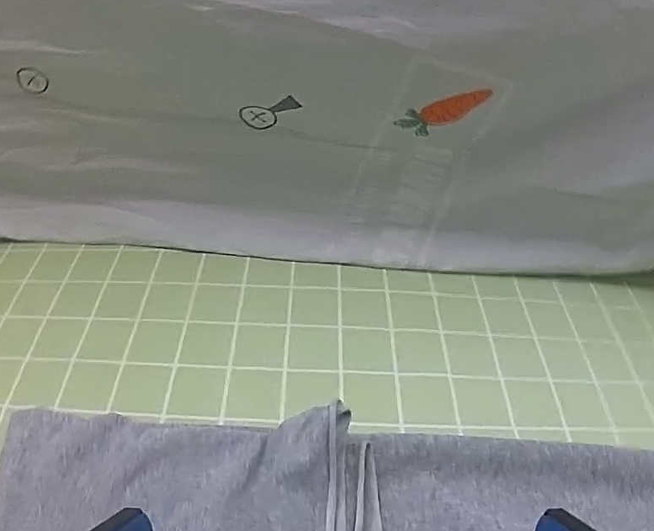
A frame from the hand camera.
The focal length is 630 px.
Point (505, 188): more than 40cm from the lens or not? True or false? True
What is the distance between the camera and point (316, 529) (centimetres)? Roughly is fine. Looks like 32cm.
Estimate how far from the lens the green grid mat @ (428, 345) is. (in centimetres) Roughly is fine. The camera is 46cm from the green grid mat @ (428, 345).
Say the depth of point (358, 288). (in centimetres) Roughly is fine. Estimated at 51cm.
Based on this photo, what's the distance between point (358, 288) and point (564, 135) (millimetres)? Approximately 209mm.
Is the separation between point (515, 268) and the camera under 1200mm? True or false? True
